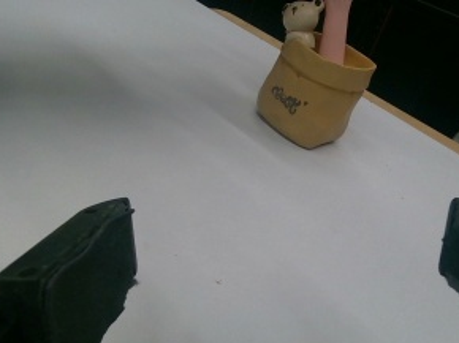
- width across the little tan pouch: 7 cm
